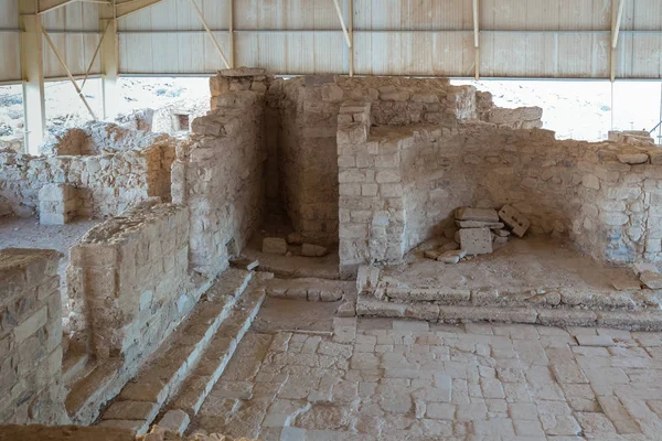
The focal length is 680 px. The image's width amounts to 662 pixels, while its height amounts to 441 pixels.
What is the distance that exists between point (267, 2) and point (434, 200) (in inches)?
423

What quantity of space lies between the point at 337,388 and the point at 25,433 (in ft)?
10.9

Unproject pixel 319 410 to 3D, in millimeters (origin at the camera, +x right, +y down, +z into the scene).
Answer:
(-96, 1578, 5641)

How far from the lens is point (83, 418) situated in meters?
4.86

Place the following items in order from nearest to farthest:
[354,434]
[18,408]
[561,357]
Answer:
[18,408]
[354,434]
[561,357]

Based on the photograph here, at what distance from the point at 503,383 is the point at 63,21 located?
15.8 m

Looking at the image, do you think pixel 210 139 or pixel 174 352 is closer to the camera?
pixel 174 352

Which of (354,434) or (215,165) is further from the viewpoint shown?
(215,165)

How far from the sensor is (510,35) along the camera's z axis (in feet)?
55.1

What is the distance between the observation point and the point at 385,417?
18.2ft

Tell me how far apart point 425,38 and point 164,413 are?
13.9 m

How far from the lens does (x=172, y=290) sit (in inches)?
259

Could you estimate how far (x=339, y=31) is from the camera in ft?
57.8

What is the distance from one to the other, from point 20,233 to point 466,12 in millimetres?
11807

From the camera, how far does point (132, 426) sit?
16.4ft

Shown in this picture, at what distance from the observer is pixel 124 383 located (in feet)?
18.1

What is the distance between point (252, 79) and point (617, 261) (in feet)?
19.5

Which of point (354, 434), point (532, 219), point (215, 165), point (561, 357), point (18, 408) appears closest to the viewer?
point (18, 408)

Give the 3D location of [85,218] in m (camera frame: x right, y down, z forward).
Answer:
(-3.85, -0.03, 10.68)

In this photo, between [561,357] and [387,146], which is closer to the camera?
[561,357]

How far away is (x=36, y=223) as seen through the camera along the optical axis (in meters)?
10.5

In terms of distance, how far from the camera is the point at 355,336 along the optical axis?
7.04m

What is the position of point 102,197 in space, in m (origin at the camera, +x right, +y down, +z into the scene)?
(-3.59, -0.35, 10.66)
